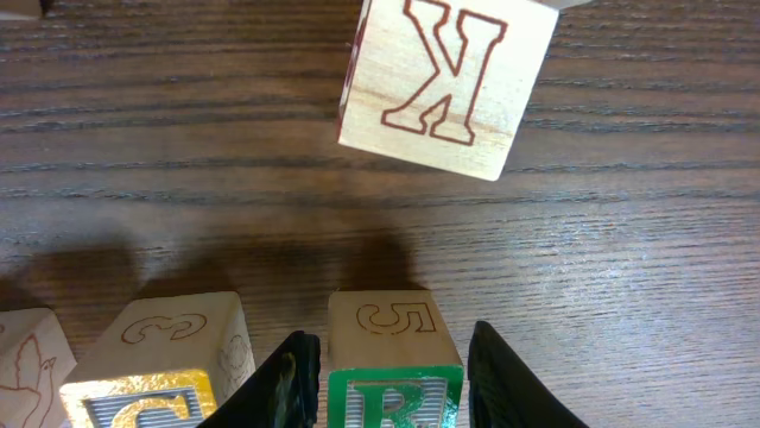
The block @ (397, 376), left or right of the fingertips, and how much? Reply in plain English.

Looks like 0.005 m right.

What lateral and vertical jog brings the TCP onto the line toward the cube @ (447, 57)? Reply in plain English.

Shift 0.012 m right and 0.068 m up.

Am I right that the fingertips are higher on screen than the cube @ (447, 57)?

No.

